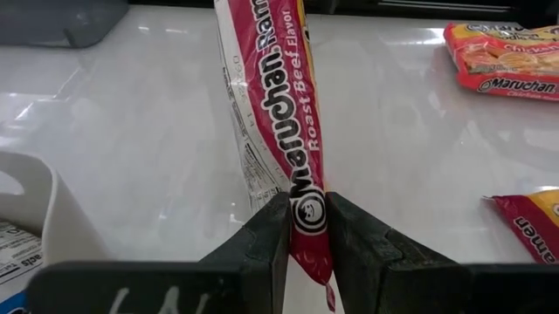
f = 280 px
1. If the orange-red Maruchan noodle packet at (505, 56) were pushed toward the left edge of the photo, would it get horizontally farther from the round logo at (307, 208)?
no
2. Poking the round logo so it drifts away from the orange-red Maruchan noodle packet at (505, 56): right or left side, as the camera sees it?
right
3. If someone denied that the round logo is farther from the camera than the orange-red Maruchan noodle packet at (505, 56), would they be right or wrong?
right
